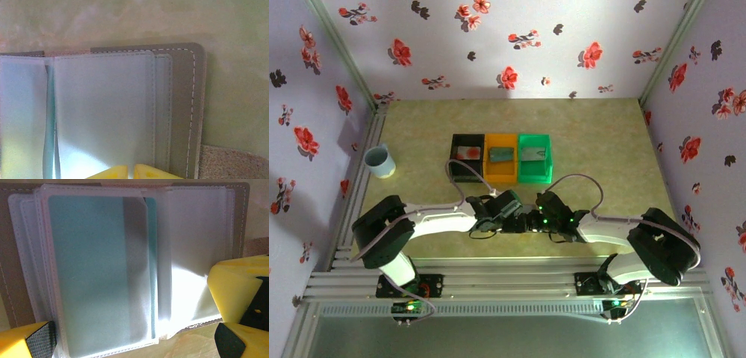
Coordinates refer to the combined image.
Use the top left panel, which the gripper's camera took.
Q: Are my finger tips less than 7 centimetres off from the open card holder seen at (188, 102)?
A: Yes
